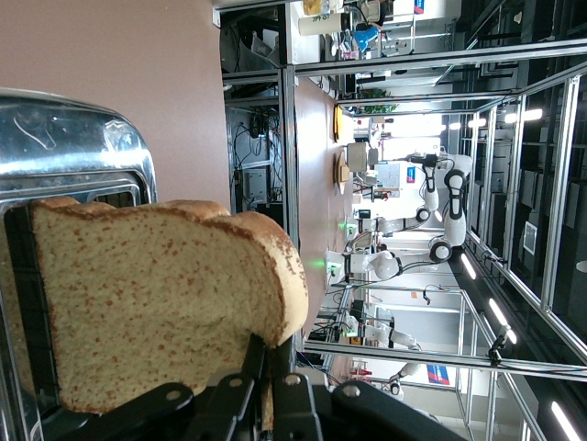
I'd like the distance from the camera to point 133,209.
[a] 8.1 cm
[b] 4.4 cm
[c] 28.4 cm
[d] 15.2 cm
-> d
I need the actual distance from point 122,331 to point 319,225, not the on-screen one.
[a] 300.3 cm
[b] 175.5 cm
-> b
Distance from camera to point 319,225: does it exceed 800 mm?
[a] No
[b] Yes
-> b
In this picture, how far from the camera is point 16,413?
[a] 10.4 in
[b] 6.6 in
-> b
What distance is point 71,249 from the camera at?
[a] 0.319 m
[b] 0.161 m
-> b
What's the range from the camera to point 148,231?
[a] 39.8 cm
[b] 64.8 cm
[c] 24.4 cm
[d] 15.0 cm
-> d
